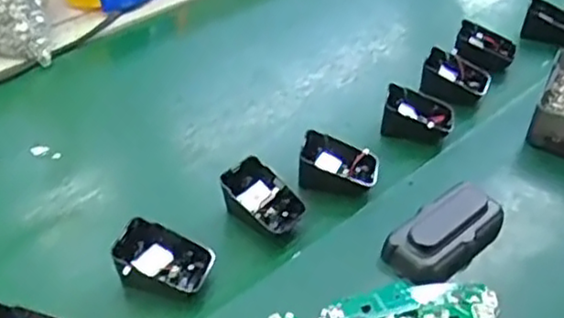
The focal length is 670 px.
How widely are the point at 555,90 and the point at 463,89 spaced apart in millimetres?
88

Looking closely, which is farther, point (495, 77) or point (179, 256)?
point (495, 77)

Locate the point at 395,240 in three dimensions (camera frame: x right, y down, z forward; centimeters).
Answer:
(8.7, 6.2, 51.6)

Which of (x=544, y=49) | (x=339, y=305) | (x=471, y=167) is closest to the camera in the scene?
(x=339, y=305)

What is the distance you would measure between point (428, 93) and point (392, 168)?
118 mm

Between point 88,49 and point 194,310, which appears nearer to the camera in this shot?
point 194,310

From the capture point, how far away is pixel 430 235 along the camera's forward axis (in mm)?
510

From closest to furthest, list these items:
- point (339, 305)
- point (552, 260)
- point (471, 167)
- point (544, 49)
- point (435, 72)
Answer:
point (339, 305)
point (552, 260)
point (471, 167)
point (435, 72)
point (544, 49)

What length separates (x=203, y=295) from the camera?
1.694 feet

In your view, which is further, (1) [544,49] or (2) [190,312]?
(1) [544,49]

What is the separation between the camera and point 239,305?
506 mm

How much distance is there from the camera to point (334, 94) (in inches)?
27.80

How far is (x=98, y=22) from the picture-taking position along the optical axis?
81.4 centimetres

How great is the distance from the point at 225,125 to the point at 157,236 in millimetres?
181

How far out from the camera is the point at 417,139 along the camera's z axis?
0.636 metres

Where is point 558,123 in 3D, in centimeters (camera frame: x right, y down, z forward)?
(25.3, -3.3, 60.7)

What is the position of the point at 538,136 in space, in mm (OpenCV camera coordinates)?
(243, -22, 629)

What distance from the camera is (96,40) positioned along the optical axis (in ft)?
2.678

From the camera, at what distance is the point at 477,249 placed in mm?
528

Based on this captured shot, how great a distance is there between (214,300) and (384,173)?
192 mm

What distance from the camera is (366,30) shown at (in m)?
0.819

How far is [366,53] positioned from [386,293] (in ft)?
1.201

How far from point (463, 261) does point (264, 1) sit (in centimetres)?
59.1
